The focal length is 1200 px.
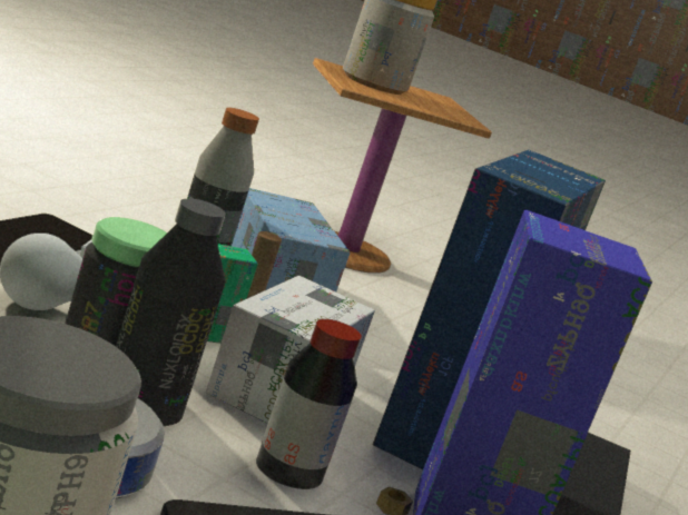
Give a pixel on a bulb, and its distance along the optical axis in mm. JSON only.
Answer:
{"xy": [39, 271], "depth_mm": 857}

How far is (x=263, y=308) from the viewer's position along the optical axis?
2.760ft

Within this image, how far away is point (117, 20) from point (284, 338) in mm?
1495

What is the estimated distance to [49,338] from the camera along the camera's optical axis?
1.715 feet

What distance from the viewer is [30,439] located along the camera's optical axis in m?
0.472

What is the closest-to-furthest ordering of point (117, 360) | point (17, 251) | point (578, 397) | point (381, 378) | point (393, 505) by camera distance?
point (117, 360), point (578, 397), point (393, 505), point (17, 251), point (381, 378)

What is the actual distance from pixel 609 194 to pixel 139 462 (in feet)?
5.250

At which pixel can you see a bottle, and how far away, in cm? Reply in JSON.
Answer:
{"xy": [175, 308], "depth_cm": 75.3}

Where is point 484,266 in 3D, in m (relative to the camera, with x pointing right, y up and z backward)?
(0.095, -0.006, -0.806)

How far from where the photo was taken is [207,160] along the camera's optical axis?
40.01 inches

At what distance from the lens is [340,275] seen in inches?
41.38

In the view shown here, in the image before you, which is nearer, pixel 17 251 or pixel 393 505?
pixel 393 505

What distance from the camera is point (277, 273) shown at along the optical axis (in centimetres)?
103.4

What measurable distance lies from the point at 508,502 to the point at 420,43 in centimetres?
58.8

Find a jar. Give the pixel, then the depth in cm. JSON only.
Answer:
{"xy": [390, 39], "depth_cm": 117.7}

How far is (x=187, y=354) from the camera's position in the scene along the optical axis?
769mm

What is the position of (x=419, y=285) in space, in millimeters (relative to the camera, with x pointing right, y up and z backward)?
(79, -29, -1259)

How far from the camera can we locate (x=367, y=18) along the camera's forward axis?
1.184 metres

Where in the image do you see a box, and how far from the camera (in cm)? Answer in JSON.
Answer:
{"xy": [275, 340], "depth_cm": 82.3}

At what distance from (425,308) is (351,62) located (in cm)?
44.1

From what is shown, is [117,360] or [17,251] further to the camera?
[17,251]
